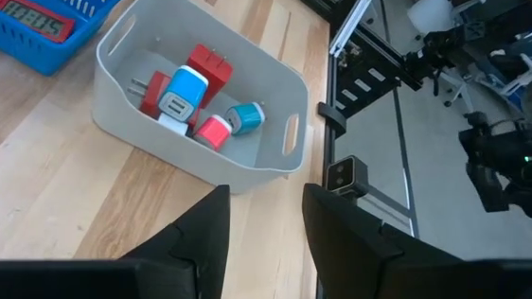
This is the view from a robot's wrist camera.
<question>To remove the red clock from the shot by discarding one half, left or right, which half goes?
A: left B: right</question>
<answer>A: left</answer>
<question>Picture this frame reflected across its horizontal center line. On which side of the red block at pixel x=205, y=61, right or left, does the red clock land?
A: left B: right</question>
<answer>A: left</answer>
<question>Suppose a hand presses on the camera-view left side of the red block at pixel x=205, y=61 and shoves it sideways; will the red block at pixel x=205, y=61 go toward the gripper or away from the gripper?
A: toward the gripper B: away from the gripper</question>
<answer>A: toward the gripper</answer>
